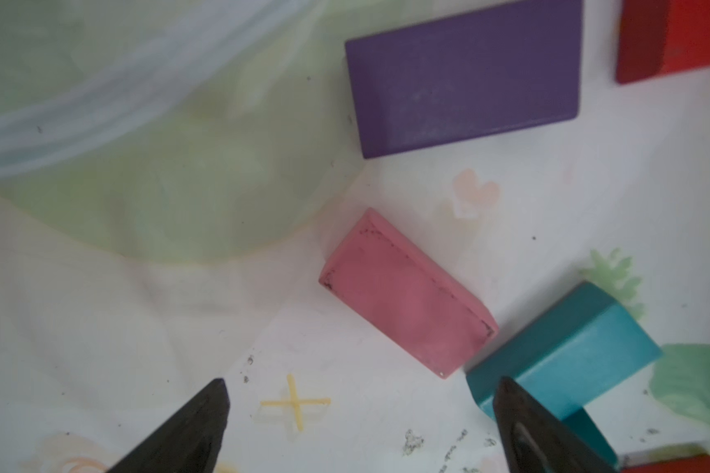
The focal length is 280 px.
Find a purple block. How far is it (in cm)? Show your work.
Position in the image: (476, 74)
Edges: (353, 96), (580, 53)
Apparent size = sqrt((580 - 353)^2 + (96 - 53)^2) = 231 px
Physical size ≈ 6.1 cm
Distance from the camera = focal length * physical size / apparent size = 280 * 6.1 / 231 = 7.4 cm
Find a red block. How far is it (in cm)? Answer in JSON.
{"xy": [676, 35], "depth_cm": 6.9}
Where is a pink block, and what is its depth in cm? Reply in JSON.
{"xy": [379, 273], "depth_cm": 9.3}
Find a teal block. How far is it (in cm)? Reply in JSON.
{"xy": [585, 345], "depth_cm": 9.7}
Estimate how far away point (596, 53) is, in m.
0.08
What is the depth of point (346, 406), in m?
0.13
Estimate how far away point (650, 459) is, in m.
0.13
